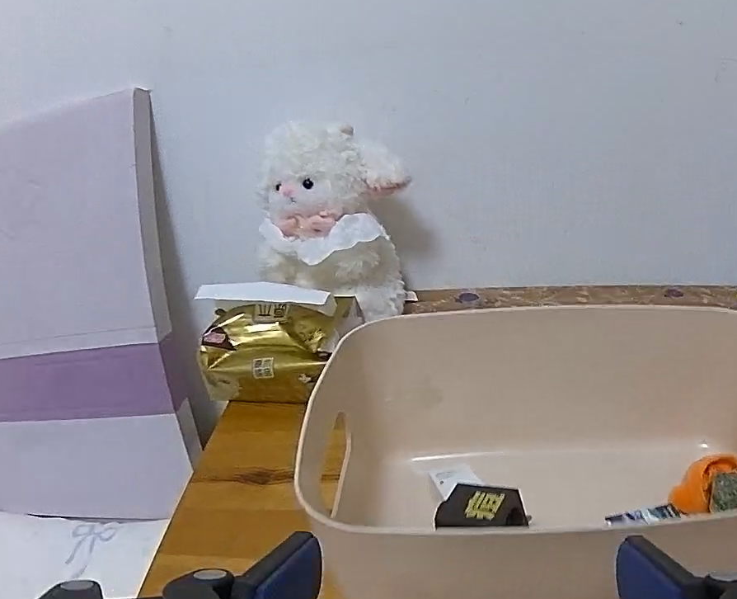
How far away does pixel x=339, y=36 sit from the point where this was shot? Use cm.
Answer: 63.5 cm
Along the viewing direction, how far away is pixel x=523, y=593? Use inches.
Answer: 9.6 in
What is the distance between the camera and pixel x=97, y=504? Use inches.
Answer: 30.7 in
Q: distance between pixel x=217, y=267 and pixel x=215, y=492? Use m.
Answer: 0.369 m
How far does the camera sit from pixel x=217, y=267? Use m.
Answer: 0.765 m
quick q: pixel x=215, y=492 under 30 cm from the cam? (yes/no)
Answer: no
